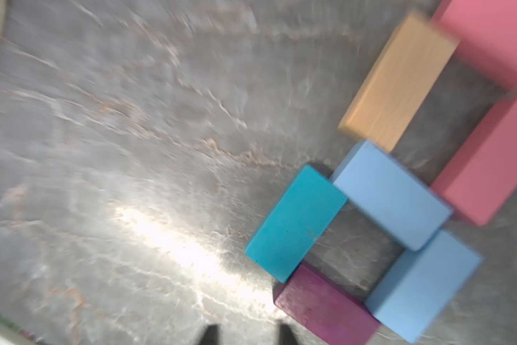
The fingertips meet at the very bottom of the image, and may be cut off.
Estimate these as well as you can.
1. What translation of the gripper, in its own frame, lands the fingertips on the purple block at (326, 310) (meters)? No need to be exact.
Move 0.05 meters to the right, 0.03 meters down and 0.04 meters forward.
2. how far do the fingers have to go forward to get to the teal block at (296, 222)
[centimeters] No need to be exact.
5 centimeters from the fingertips.
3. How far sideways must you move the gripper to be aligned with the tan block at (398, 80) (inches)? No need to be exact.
Maybe 3 inches to the right.
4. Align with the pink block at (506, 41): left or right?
Right, that's it.
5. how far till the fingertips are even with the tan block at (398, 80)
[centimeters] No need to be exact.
8 centimeters.
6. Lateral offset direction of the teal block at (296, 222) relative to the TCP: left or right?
Confirmed: right.
